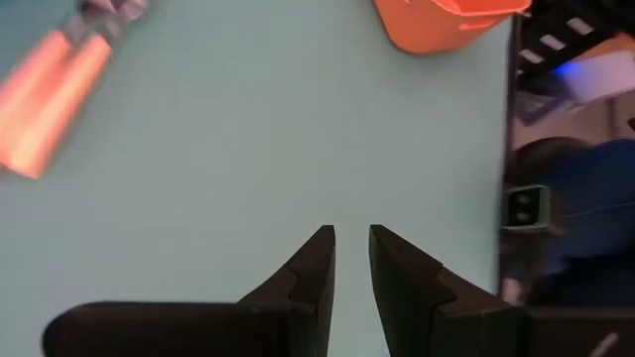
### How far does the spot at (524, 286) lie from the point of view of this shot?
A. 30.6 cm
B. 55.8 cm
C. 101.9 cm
A

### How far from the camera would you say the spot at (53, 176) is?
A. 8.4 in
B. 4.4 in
A

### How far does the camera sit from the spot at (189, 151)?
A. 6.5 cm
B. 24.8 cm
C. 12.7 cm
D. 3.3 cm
B

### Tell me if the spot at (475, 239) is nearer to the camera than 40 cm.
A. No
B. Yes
B

